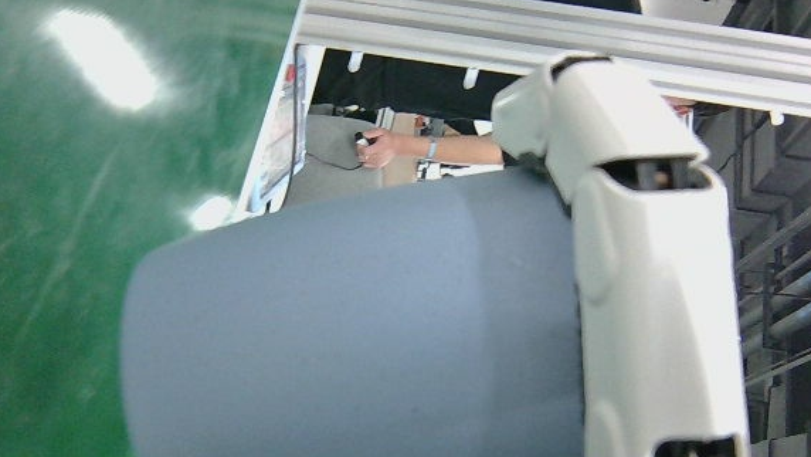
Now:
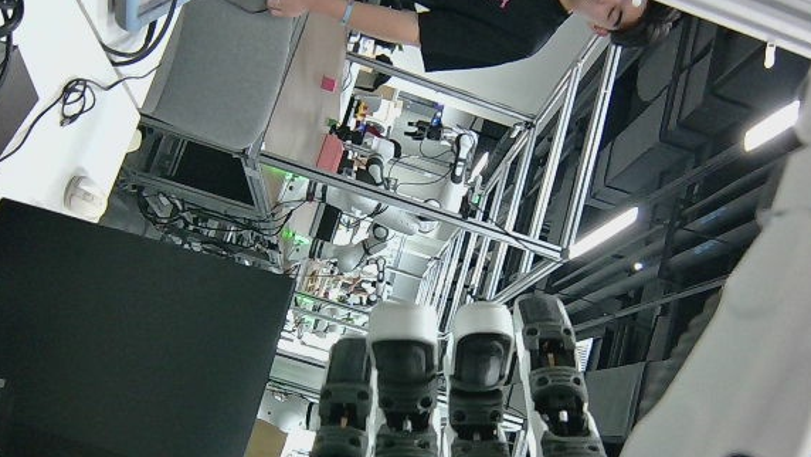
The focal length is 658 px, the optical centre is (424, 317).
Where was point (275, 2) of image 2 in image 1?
[366, 157]
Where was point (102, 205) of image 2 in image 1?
hidden
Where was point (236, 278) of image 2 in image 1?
hidden
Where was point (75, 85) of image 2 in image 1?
hidden
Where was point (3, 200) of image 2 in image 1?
hidden
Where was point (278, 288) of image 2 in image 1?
hidden
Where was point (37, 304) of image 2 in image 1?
out of view
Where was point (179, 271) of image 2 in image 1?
hidden
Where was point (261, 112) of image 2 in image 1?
hidden
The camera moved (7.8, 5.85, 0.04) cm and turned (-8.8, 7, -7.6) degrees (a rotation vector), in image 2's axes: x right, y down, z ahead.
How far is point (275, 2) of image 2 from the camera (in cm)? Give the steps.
Same point in image 1: (366, 157)
Lens distortion: small
Corrected for the turn = (366, 157) rotated by (8.8, -7, 7.6) degrees = (309, 29)
Disparity in x = 309 - 275 = 34 px
Pixels from centre = 309 - 424 = -115 px
Depth = (focal length * move right - pixels from centre * move ahead) / disparity = (658 * 7.8 - (-115) * 0.04) / 34 = (5132.4 - (-4.6)) / 34 = 5137 / 34 = 151.1 cm
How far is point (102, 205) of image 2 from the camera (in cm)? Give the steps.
Same point in image 1: hidden, so can't triangulate
Estimated depth ≈ 110.0 cm
